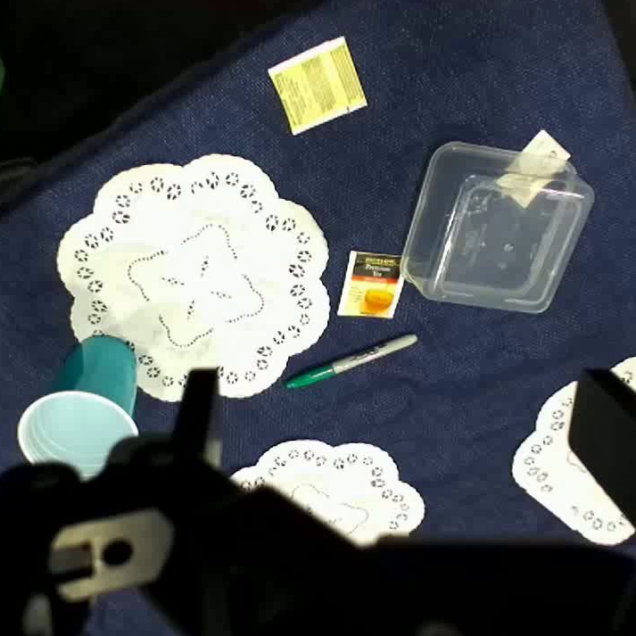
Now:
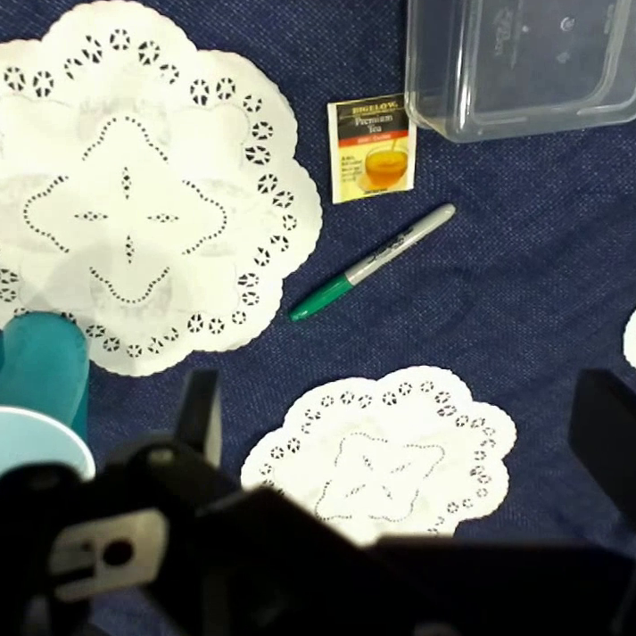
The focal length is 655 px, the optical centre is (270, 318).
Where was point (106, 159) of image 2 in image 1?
[196, 247]
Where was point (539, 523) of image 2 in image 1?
hidden
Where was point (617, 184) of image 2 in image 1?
[526, 349]
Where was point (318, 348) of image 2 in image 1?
[298, 412]
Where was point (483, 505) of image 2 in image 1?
hidden
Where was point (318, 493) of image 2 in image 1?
hidden
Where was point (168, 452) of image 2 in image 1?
on the gripper
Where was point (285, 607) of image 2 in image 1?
on the gripper
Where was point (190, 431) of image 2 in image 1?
on the gripper
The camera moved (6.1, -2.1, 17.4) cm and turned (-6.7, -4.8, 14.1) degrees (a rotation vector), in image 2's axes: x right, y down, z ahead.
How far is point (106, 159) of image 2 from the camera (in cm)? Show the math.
Match in image 1: (196, 247)
Lens distortion: small
With the camera's turn undone = (196, 247) rotated by (6.7, 4.8, -14.1) degrees = (225, 184)
Shift in x = 225 - 106 = 119 px
Pixels from centre = 225 - 270 = -45 px
Depth = (focal length * move right - pixels from centre * move ahead) / shift = (655 * 6.1 - (-45) * 17.4) / 119 = (3995.5 - (-783)) / 119 = 4778.5 / 119 = 40.2 cm
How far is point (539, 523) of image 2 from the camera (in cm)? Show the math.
Match in image 1: hidden, so can't triangulate
Depth by eye ≈ 64.7 cm
